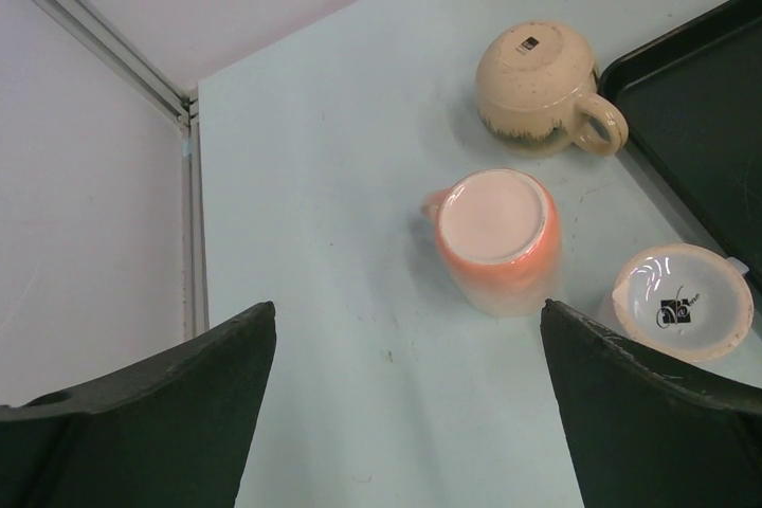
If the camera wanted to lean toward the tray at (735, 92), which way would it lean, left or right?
right
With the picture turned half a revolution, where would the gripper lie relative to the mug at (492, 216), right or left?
right
